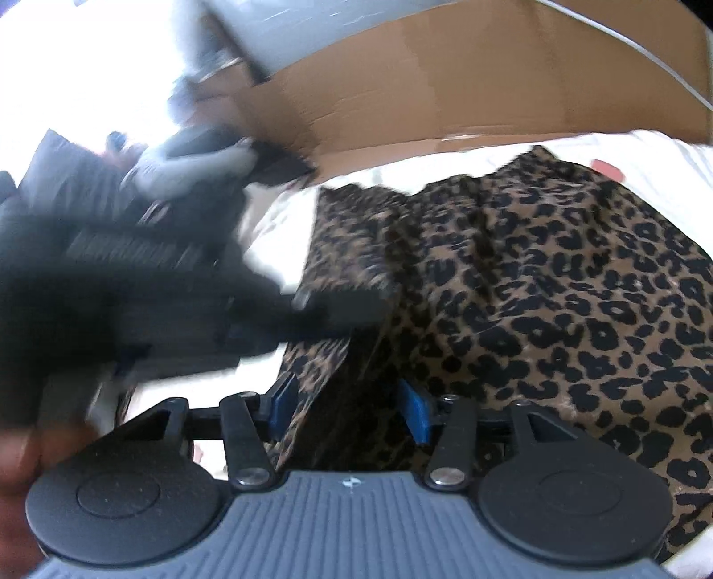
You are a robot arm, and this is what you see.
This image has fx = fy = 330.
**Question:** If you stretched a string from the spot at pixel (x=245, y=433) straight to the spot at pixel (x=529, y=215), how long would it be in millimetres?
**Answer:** 269 mm

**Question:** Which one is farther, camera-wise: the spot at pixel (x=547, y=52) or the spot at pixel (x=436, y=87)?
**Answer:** the spot at pixel (x=436, y=87)

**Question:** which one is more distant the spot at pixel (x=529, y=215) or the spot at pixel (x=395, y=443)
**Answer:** the spot at pixel (x=529, y=215)

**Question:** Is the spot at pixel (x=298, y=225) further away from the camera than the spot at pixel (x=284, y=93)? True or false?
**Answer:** false

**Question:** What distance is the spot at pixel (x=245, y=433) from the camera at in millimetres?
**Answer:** 71 mm

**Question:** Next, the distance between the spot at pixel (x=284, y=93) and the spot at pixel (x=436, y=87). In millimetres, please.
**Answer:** 317 mm

